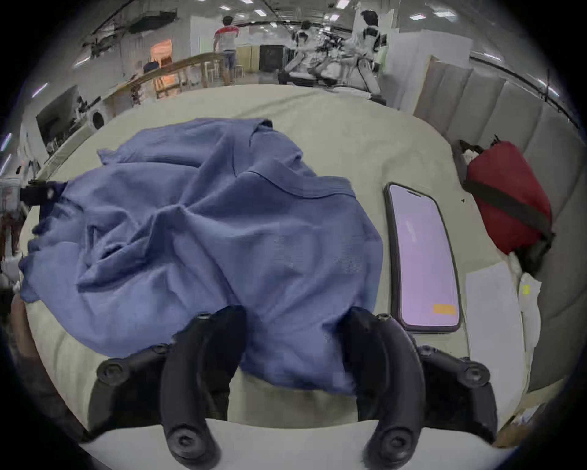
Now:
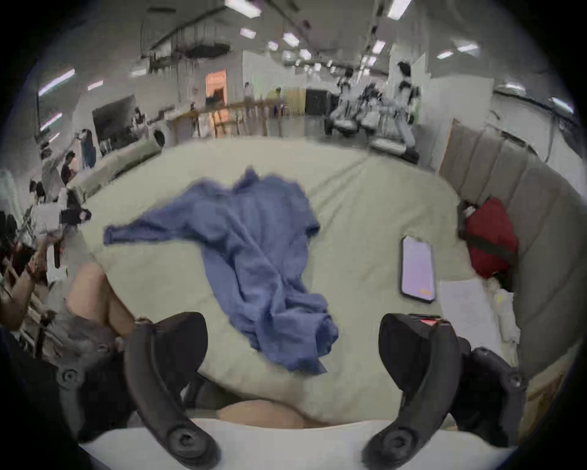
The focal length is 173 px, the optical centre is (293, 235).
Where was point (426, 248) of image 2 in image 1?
[429, 206]
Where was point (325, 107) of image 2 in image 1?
[281, 63]
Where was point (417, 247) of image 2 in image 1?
[415, 204]
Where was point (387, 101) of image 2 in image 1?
[349, 48]
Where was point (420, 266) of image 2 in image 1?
[429, 247]
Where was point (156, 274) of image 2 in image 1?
out of view
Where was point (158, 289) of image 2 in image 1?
out of view
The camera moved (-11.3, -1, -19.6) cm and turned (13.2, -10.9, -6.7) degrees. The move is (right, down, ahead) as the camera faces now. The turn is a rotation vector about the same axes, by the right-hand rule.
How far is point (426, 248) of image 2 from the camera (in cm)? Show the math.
In image 1: (429, 206)
Lens distortion: too large to triangulate
Depth ≈ 33.7 cm
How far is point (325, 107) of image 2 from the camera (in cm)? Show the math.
In image 1: (281, 63)
Lens distortion: too large to triangulate
Depth ≈ 632.8 cm
